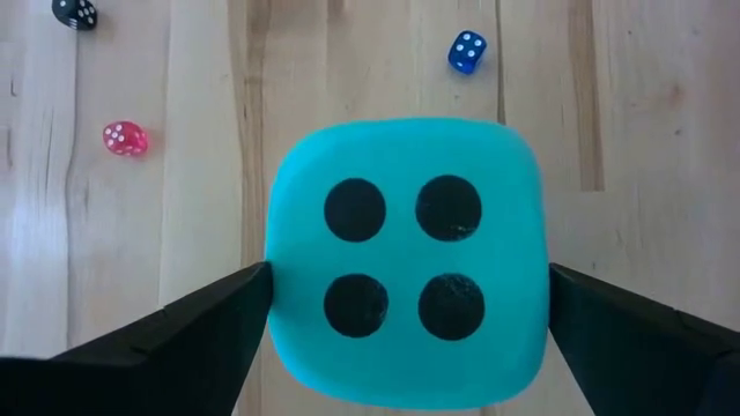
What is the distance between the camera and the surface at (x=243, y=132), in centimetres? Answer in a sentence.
Along the camera's viewing axis, the surface at (x=243, y=132) is 19.3 centimetres out.
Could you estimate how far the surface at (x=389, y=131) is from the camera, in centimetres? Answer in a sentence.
The range from the camera to the surface at (x=389, y=131) is 10.9 centimetres.
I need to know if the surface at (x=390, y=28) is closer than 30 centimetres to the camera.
yep
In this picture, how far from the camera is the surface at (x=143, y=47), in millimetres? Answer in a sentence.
The surface at (x=143, y=47) is at a depth of 203 millimetres.
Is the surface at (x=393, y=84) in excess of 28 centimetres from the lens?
nope
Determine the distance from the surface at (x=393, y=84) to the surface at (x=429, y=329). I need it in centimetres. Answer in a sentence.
The 3D distance between the surface at (x=393, y=84) and the surface at (x=429, y=329) comes to 12.8 centimetres.
